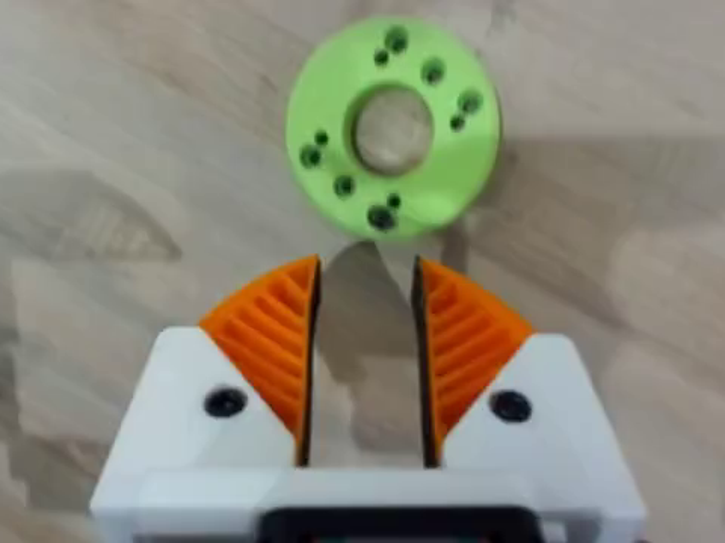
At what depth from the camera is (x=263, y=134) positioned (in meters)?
0.261

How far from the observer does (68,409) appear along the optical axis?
29.4cm

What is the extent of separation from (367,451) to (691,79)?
22.2cm

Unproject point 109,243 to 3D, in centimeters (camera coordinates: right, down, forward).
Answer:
(-12.8, -1.4, 27.9)

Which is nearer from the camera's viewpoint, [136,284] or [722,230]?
[722,230]

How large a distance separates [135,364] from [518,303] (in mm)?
194

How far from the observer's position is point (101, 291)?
283mm

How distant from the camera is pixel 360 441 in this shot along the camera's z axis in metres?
0.274

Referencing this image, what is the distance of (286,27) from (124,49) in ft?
0.267

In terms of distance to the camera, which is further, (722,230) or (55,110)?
(55,110)

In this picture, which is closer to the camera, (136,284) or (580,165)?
(580,165)

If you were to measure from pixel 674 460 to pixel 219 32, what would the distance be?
28.9 centimetres

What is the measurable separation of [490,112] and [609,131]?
0.184 ft

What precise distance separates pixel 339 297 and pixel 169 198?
97 mm

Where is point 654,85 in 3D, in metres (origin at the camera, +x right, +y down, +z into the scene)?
(0.125, -0.080, 0.236)

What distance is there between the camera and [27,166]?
280mm

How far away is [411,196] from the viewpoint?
0.769ft

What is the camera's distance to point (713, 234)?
239 millimetres

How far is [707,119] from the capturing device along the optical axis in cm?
23.5

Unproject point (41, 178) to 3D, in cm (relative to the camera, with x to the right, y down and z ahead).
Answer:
(-16.4, -4.8, 28.0)

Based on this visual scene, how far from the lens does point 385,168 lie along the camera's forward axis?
25.1 centimetres
